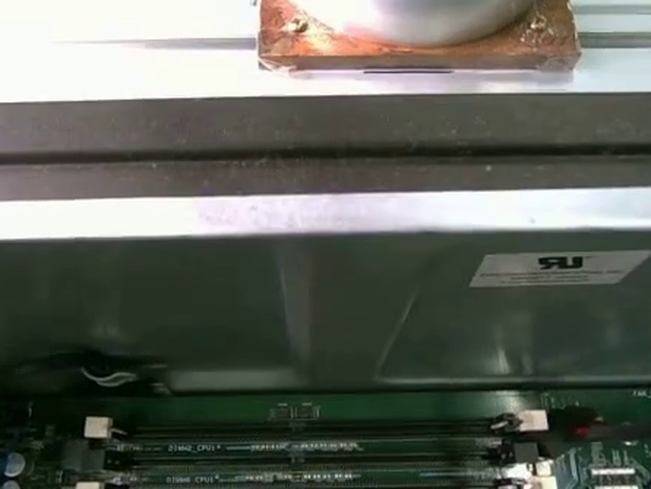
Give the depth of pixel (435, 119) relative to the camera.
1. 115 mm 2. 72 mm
2.
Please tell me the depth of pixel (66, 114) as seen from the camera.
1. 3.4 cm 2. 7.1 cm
2.
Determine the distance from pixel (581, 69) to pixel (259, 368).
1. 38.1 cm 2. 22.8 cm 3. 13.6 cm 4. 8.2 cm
2.
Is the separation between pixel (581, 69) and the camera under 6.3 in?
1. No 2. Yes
1.
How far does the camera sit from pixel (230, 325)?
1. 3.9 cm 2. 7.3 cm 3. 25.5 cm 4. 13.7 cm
4.
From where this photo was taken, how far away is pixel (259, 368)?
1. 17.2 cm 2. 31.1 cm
1.
